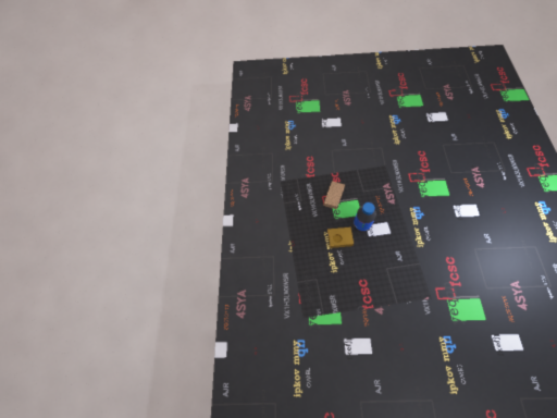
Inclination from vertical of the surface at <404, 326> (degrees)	90 deg
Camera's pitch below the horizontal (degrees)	62 deg
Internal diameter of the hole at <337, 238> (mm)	26 mm
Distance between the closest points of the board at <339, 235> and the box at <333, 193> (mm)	69 mm
